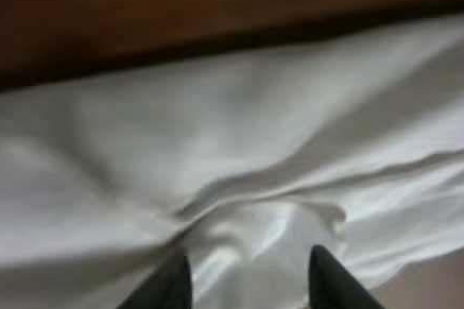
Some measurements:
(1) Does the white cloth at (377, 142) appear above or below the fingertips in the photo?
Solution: above
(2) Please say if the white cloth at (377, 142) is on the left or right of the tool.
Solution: right
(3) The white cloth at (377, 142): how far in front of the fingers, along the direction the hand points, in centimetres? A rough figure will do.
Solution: 6
